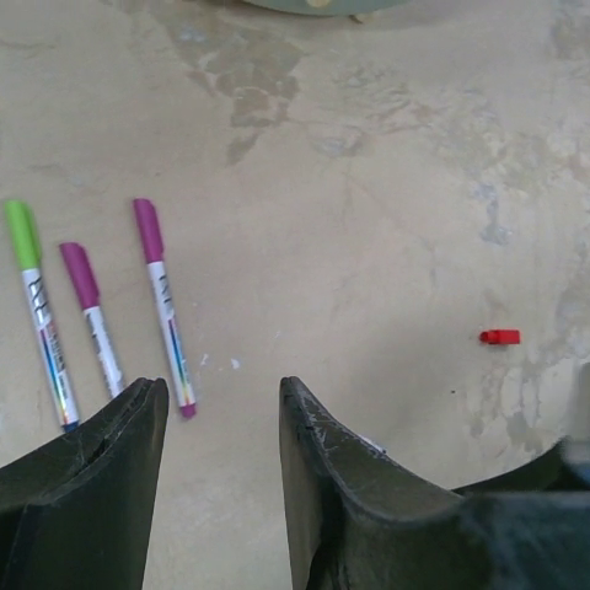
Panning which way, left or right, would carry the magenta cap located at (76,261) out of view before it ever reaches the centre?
right

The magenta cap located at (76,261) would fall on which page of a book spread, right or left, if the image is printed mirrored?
right

